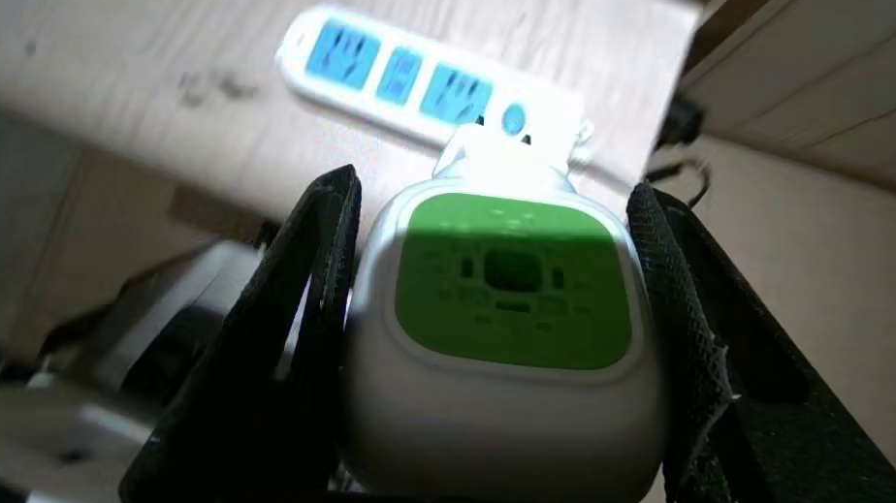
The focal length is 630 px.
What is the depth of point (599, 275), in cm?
9.0
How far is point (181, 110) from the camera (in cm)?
37.1
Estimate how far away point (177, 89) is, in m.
0.37
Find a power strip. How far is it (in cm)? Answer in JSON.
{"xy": [420, 78], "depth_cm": 34.2}
